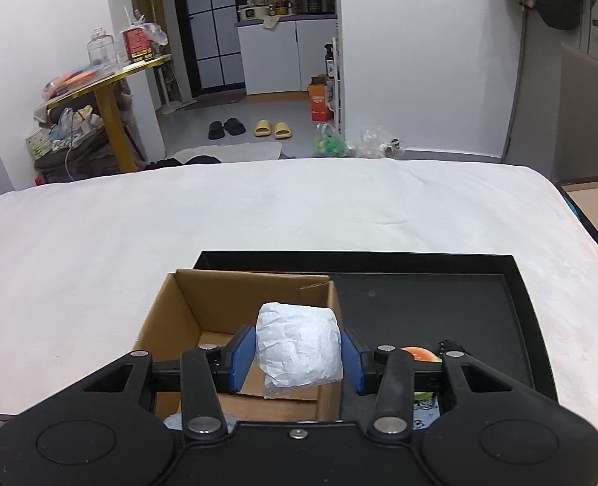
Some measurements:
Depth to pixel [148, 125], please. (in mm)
roughly 1628 millimetres
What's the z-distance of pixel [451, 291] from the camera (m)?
roughly 0.351 metres
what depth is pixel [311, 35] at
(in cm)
roughly 213.7 centimetres
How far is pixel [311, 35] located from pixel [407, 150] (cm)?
roughly 140.3 centimetres
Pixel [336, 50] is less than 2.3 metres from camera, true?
yes
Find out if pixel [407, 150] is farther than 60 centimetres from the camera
yes
